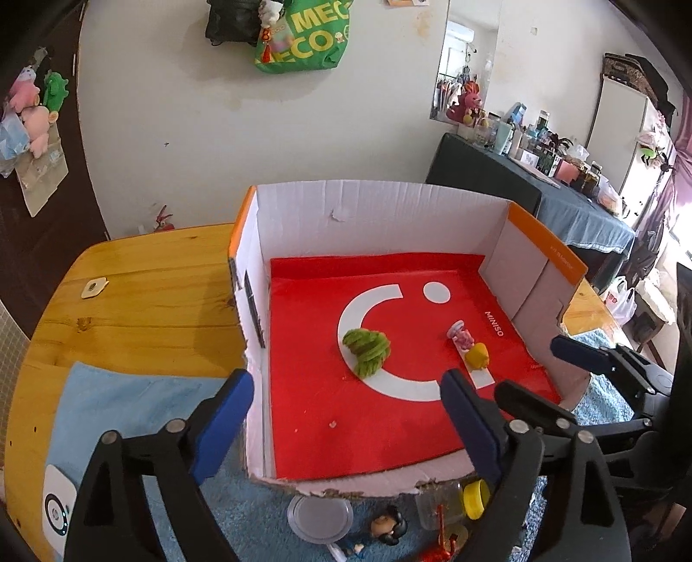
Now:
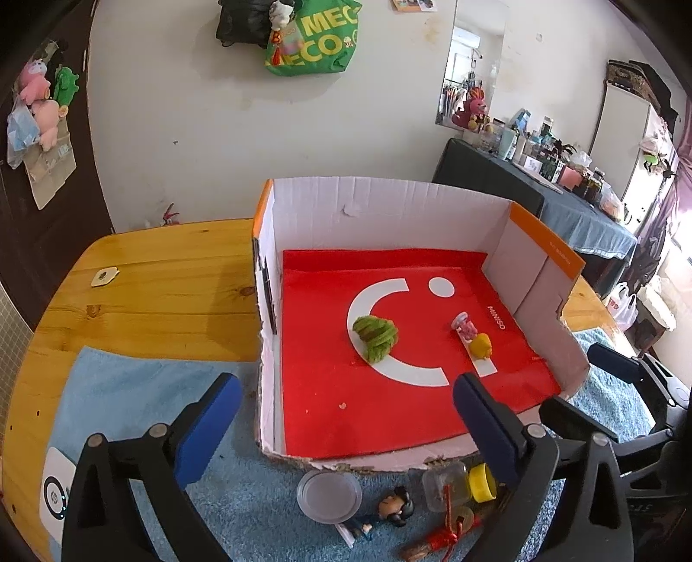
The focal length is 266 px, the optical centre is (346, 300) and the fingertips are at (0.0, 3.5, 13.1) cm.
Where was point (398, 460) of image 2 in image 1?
[389, 481]
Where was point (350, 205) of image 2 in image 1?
[338, 209]
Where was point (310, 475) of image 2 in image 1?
[299, 497]
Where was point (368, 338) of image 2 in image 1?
[359, 352]
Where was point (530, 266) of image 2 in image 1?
[529, 270]
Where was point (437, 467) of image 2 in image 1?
[429, 490]
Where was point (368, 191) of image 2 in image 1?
[357, 194]
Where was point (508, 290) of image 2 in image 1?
[506, 294]
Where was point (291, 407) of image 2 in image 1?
[280, 426]
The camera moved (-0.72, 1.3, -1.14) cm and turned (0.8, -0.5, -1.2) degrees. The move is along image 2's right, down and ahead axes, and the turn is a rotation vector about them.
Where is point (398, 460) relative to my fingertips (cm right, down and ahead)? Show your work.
Match in image 1: (389, 481)
Lens distortion: too large to triangulate
Depth ≈ 14.2 cm
Right of the camera ≈ 3.2 cm
Down from the camera ≈ 10.0 cm
From the fingertips = (right, down, depth) - fingertips = (3.2, 10.0, 14.2) - (0.0, 3.5, 13.1) = (3.2, 6.5, 1.1) cm
Would the fingertips close on that exact spot? no
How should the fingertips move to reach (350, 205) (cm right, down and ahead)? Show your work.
Match in image 1: (338, 209)
Lens distortion: small
Without the rotation = (338, 209) rotated by (-0.8, 0.5, 1.2) degrees = (342, 213)
Disparity in x = 342 - 350 = -8 px, too small to triangulate
Depth ≈ 25.3 cm
Right of the camera ≈ 0.3 cm
Down from the camera ≈ -9.5 cm
From the fingertips = (right, down, depth) - fingertips = (0.3, -9.5, 25.3) - (0.0, 3.5, 13.1) = (0.3, -13.0, 12.2) cm
Would the fingertips close on that exact spot? no
